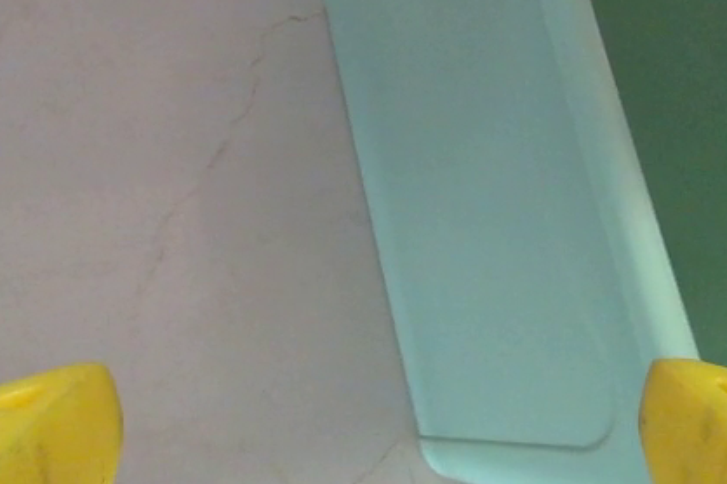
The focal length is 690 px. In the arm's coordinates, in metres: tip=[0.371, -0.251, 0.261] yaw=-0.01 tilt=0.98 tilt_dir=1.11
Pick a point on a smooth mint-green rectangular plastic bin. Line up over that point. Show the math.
Smooth mint-green rectangular plastic bin: at (647, 65)
Where the gripper would land: (64, 418)
Error right in the image ≈ 0.334 m
Error up in the image ≈ 0.228 m
Image right, in the arm's axes = (cos(yaw), sin(yaw)) = (cos(-0.01), sin(-0.01)) = (1.000, -0.010)
Image up, in the arm's axes = (-sin(yaw), cos(yaw)) = (0.010, 1.000)
Move = error right × image right + error up × image up = 0.334 × (1.000, -0.010) + 0.228 × (0.010, 1.000) = (0.336, 0.225) m
Goal = tip + move = (0.371, -0.251) + (0.336, 0.225) = (0.707, -0.026) m
Distance to move = √(0.336² + 0.225²) = 0.404 m
Lined up before the move (within 0.02 m)? 0.404 ≥ 0.02, so no
